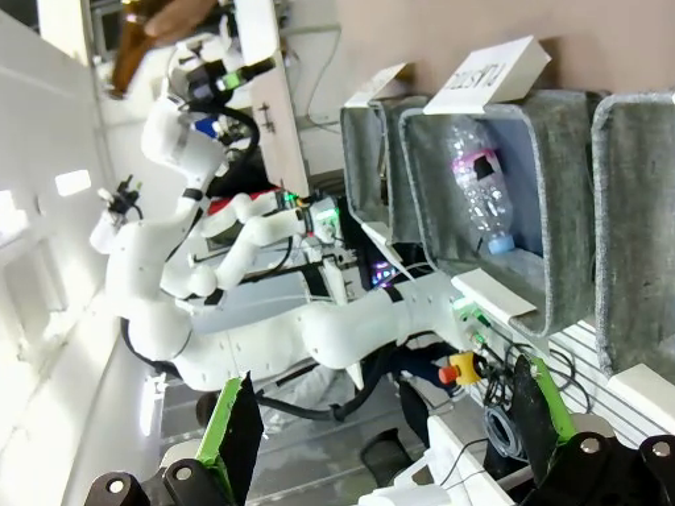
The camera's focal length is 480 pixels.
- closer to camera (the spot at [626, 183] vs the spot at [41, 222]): the spot at [626, 183]
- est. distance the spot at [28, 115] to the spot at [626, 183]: 404.4 cm
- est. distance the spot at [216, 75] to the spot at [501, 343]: 76.5 cm
